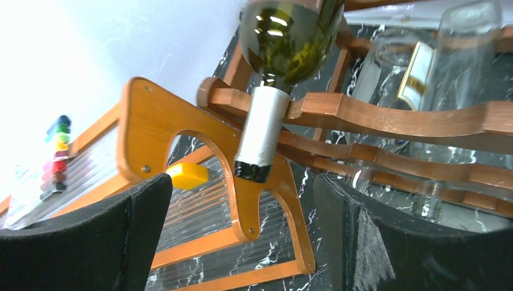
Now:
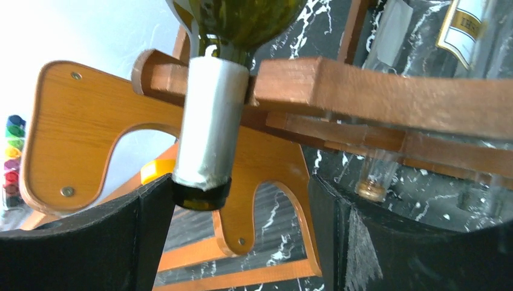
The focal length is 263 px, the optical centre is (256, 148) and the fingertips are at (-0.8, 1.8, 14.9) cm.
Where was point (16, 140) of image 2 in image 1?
[64, 135]
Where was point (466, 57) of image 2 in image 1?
[416, 107]
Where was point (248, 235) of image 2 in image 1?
[256, 227]
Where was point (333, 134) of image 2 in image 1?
[327, 150]
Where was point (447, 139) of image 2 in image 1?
[403, 156]
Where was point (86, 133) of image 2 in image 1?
[155, 130]
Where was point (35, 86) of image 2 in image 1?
[126, 93]
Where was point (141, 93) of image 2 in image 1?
[206, 105]
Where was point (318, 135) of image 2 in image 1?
[315, 151]
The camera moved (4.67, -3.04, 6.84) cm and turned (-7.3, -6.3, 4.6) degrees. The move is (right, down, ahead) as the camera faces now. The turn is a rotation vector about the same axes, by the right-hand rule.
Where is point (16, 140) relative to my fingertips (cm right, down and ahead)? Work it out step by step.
In image 1: (64, 135)
Lens distortion: small
With the camera's turn undone = (64, 135) rotated by (7.3, 6.3, -4.6) degrees = (102, 117)
Disparity in x = 102 - 16 = 86 px
Pixels from centre = 102 - 256 = -154 px
Depth = (focal length × move right - pixels from centre × move ahead) / disparity = (263 × 4.67 - (-154) × 6.84) / 86 = (1228.21 - (-1053.36)) / 86 = 2281.57 / 86 = 26.5 cm
Right of the camera ≈ -24.6 cm
Down from the camera ≈ -0.8 cm
Offset = (right, down, depth) - fingertips = (-24.6, -0.8, 26.5) - (-0.8, 1.8, 14.9) = (-23.8, -2.6, 11.6) cm
Would closing now pinch that exact spot? no
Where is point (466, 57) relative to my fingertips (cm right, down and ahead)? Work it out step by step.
In image 1: (416, 107)
Lens distortion: small
With the camera's turn undone = (416, 107) rotated by (7.3, 6.3, -4.6) degrees = (459, 51)
Disparity in x = 459 - 466 = -7 px, too small to triangulate
Depth ≈ 22.0 cm
Right of the camera ≈ 17.8 cm
Down from the camera ≈ -7.6 cm
Offset = (right, down, depth) - fingertips = (17.8, -7.6, 22.0) - (-0.8, 1.8, 14.9) = (18.6, -9.4, 7.1) cm
Would closing now pinch that exact spot? no
